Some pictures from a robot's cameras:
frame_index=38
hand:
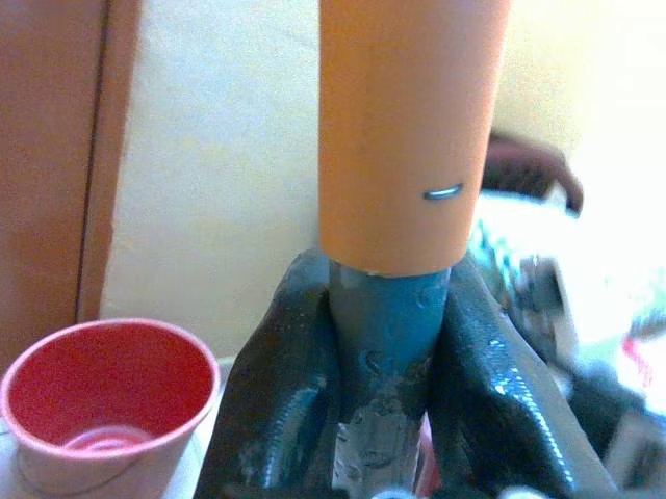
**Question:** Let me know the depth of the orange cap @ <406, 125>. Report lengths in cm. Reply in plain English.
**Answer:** It's 5.4 cm away.

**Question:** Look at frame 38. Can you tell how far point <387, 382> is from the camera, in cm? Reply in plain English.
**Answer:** Point <387, 382> sits about 7.0 cm away.

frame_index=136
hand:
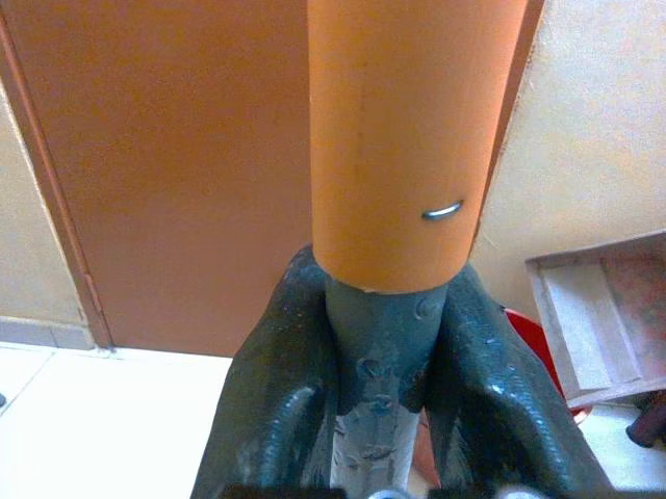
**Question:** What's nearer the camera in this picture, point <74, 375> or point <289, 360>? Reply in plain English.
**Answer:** Point <289, 360>.

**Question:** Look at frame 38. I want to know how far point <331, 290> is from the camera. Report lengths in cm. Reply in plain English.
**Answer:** Approximately 6.7 cm.

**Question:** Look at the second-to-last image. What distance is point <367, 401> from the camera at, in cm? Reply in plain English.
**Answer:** Looks like 7.3 cm.

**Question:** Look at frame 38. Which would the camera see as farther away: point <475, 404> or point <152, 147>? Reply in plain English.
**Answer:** I think point <152, 147>.

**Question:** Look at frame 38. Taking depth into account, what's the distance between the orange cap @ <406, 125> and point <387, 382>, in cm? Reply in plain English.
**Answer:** 4.1 cm or so.

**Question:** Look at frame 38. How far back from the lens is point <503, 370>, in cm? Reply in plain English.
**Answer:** Close to 5.8 cm.

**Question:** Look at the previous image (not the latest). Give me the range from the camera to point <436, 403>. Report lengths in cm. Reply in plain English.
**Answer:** Close to 7.1 cm.

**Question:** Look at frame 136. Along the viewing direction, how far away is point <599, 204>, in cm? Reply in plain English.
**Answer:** About 78.6 cm.

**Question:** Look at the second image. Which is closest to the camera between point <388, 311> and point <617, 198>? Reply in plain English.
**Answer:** I'd say point <388, 311>.

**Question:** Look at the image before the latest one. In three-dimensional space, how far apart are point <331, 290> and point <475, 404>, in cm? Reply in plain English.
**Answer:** Around 2.6 cm.

